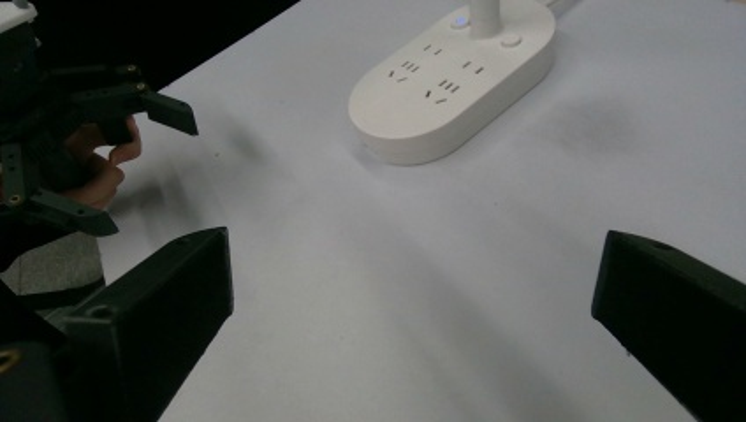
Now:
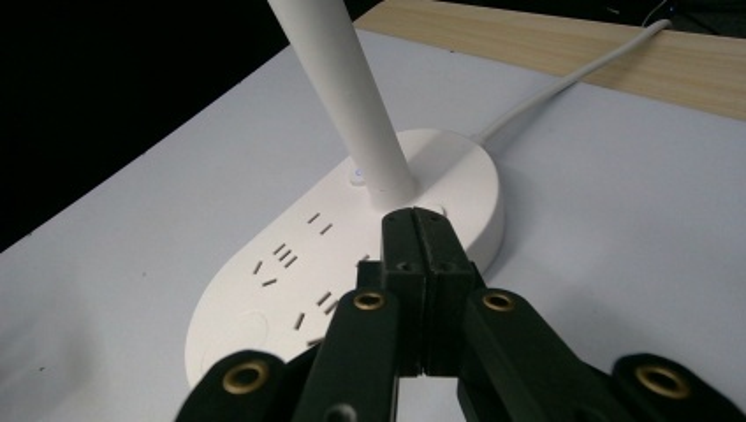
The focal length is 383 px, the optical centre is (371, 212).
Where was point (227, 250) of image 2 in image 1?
[349, 83]
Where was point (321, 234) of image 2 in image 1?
[435, 54]
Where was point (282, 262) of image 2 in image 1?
[409, 70]
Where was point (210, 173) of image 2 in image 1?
[321, 40]
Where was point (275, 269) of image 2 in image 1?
[405, 73]
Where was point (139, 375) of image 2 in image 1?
[298, 149]
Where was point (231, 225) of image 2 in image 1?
[348, 70]
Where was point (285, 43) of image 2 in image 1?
out of view
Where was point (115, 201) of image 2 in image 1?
[239, 61]
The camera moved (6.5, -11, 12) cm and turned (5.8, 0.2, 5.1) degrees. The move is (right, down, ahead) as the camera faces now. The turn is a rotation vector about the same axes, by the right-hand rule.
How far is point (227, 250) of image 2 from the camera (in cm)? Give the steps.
Same point in image 1: (349, 83)
Lens distortion: small
With the camera's turn undone = (349, 83) rotated by (-5.8, -0.2, -5.1) degrees = (339, 127)
Shift in y = 127 - 250 = -123 px
Pixels from centre = 127 - 212 = -85 px
Depth = (focal length * move down - pixels from centre * move ahead) / shift = (383 * (-11) - (-85) * 12) / (-123) = (-4213 - (-1020)) / (-123) = -3193 / (-123) = 26.0 cm
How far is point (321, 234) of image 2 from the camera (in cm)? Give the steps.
Same point in image 1: (435, 54)
Lens distortion: small
With the camera's turn undone = (435, 54) rotated by (-5.8, -0.2, -5.1) degrees = (419, 93)
Shift in y = 93 - 234 = -141 px
Pixels from centre = 93 - 212 = -119 px
Depth = (focal length * move down - pixels from centre * move ahead) / shift = (383 * (-11) - (-119) * 12) / (-141) = (-4213 - (-1428)) / (-141) = -2785 / (-141) = 19.8 cm
